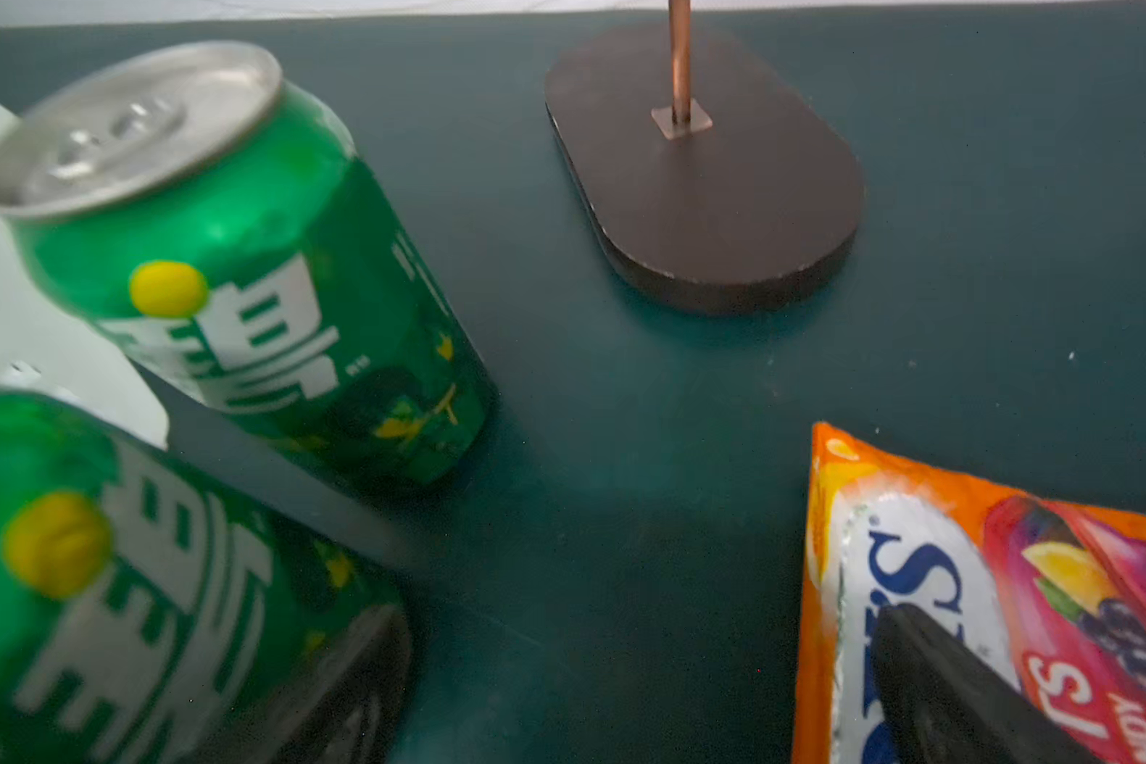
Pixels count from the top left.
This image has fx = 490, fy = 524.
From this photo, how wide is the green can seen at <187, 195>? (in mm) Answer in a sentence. To fit around the green can seen at <187, 195>, the fingers should spread 64 mm.
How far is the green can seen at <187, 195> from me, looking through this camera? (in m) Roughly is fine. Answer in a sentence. Relative to the camera, the green can seen at <187, 195> sits at a depth of 0.09 m.
